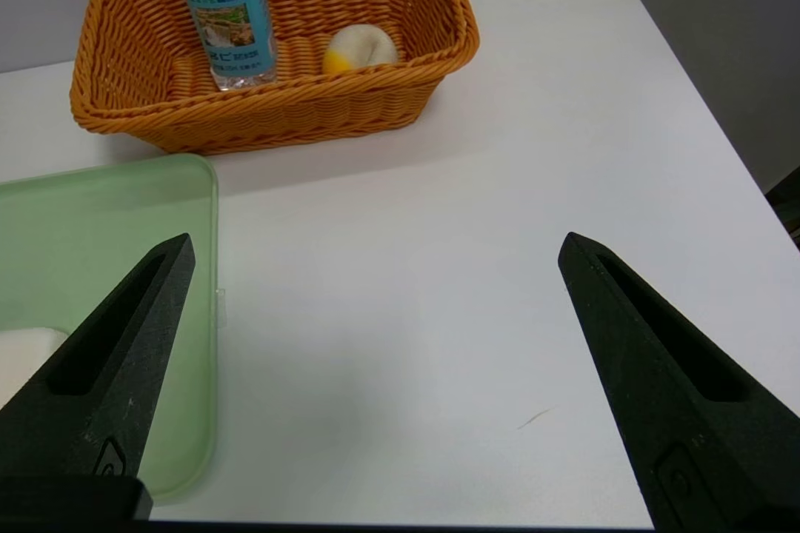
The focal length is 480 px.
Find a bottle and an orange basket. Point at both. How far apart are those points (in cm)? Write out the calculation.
Bottle: pixel (229, 34), depth: about 38.0 cm
Orange basket: pixel (130, 61), depth: about 41.6 cm
Gap in the image plane: about 9.4 cm
Depth gap = 41.6 - 38.0 = 3.6 cm
Straight-line distance = sqrt(gap in the image plane^2 + depth gap^2) = sqrt(9.4^2 + 3.6^2) = 10.1 cm
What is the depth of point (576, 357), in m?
0.31
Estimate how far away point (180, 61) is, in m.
0.47
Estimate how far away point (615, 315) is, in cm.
8.8
